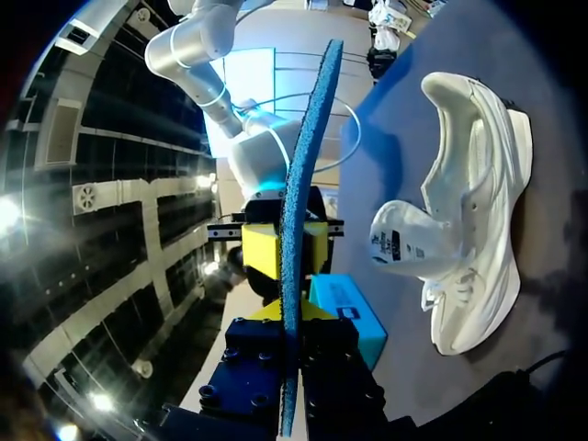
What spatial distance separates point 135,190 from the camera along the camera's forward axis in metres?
3.138

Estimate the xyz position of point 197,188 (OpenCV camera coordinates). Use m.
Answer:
(-2.948, -1.135, 5.507)

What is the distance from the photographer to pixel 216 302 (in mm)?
5659

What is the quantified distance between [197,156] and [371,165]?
603.3cm

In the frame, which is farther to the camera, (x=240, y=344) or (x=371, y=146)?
(x=371, y=146)

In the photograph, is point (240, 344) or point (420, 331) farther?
point (420, 331)

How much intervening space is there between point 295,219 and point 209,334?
622.0cm

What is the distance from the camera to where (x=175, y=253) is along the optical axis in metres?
4.597

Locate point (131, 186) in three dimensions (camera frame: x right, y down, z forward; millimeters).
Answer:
(-3402, -828, 3019)

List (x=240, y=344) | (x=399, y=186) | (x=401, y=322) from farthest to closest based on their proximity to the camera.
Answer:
(x=399, y=186), (x=401, y=322), (x=240, y=344)

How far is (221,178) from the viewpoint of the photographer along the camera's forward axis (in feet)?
7.206

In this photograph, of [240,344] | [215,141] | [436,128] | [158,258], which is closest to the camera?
[240,344]

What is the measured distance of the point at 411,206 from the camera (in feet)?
0.473

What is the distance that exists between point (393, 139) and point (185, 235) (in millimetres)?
5711

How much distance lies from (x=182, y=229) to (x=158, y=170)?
1829 mm

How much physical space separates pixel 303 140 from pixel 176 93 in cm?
598.1

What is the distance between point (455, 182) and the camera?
0.461 ft

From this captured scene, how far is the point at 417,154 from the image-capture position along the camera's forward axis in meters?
0.292

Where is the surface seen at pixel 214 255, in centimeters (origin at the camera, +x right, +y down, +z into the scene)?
(-282.9, 112.0, 662.6)

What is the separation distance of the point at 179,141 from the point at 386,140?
216.61 inches

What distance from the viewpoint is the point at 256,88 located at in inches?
50.55

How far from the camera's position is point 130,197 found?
9.930 ft
